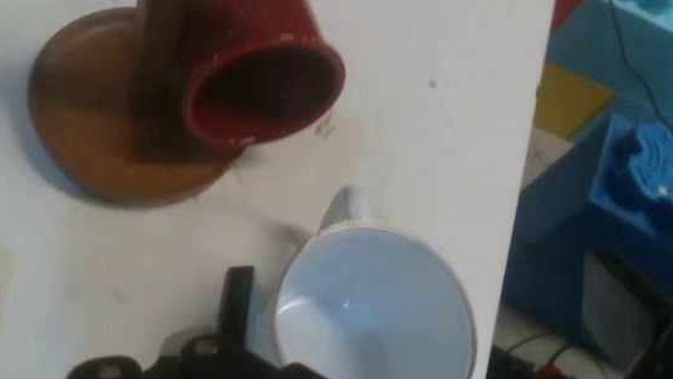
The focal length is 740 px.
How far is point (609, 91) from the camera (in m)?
1.228
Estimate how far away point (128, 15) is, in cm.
52.7
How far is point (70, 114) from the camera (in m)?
0.480
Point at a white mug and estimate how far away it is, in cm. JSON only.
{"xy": [369, 309], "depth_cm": 44.5}
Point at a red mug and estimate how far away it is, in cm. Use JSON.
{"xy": [262, 76], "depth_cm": 49.9}
